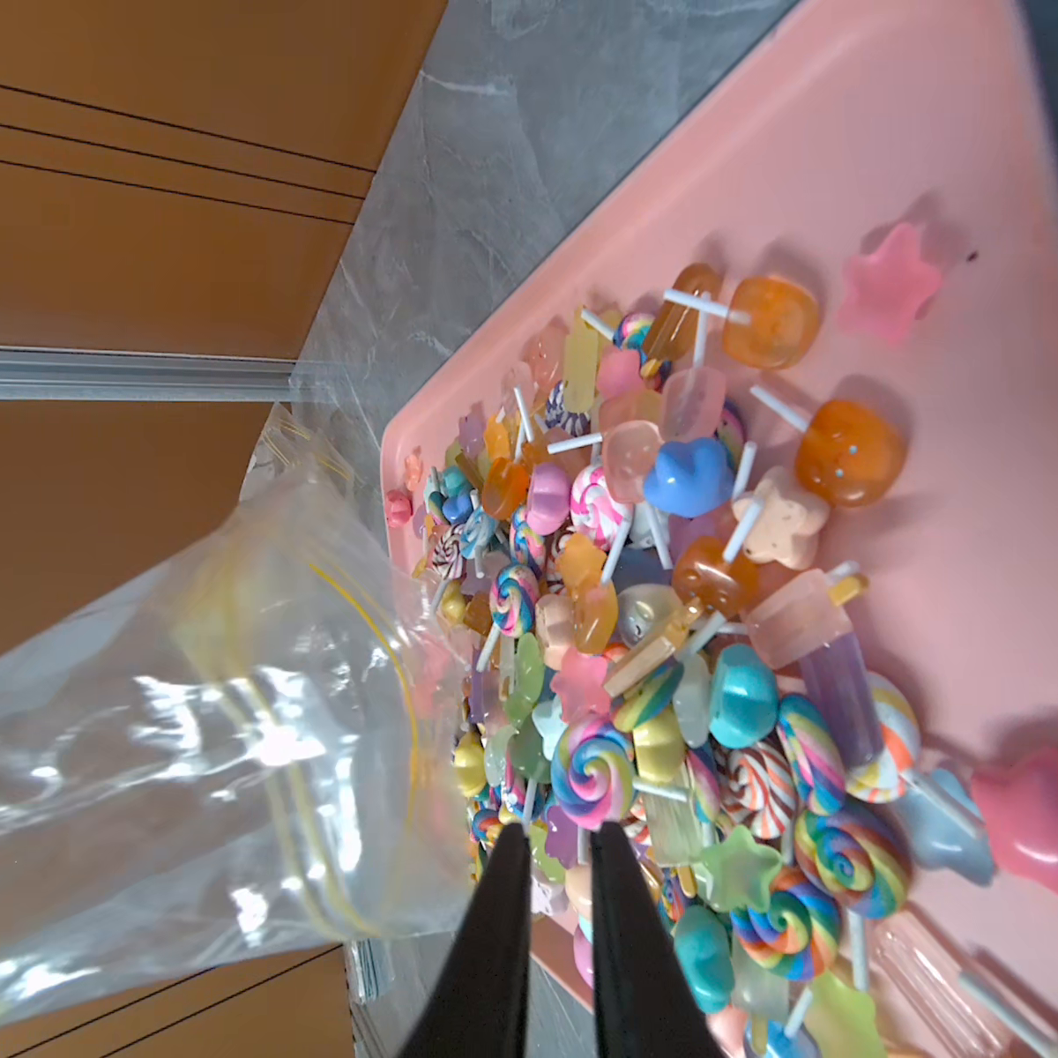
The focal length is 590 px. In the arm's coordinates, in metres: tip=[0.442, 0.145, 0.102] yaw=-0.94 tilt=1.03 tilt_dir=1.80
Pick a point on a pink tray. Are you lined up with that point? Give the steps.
Pink tray: at (874, 119)
Going straight down, the gripper lands at: (820, 741)
Gap right in the image ~ -0.006 m, ignoring height (the point only appears right of the landing spot because of the viewpoint)
Gap up in the image ~ 0.127 m
Image right, in the arm's axes = (cos(yaw), sin(yaw)) = (cos(-0.94), sin(-0.94)) = (0.590, -0.808)
Image up, in the arm's axes = (-sin(yaw), cos(yaw)) = (0.808, 0.590)
Move = gap right * image right + gap up * image up = -0.006 * (0.590, -0.808) + 0.127 * (0.808, 0.590) = (0.099, 0.080) m
Goal = tip + move = (0.442, 0.145) + (0.099, 0.080) = (0.541, 0.225) m
Distance to move = sqrt(0.099**2 + 0.080**2) = 0.127 m
Lined up (within 0.02 m)? 0.127 >= 0.02, so no
